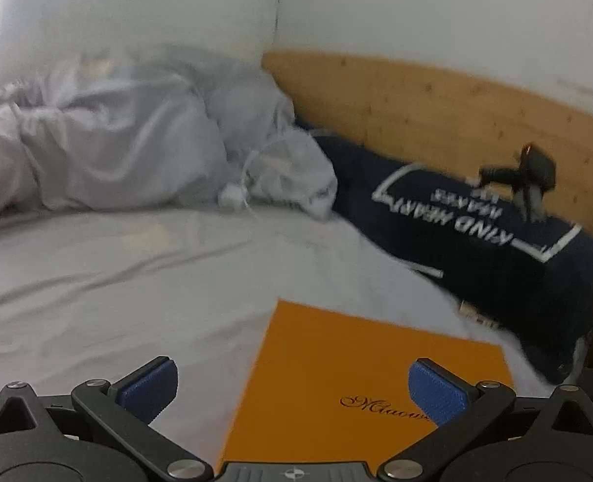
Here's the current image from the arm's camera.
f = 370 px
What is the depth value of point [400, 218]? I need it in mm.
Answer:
650
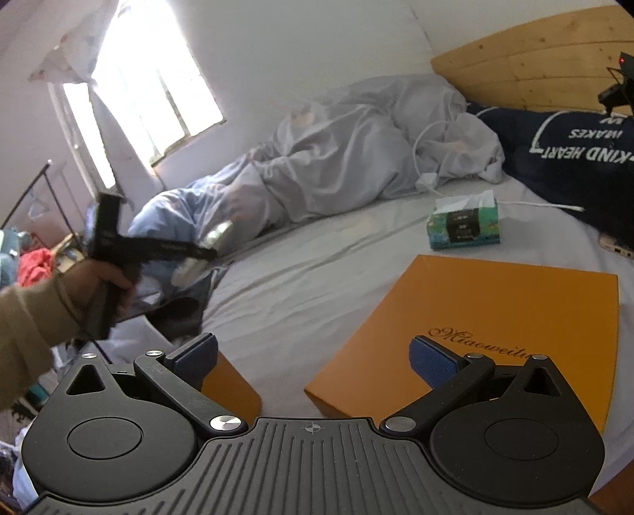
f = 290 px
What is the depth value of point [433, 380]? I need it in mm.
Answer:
103
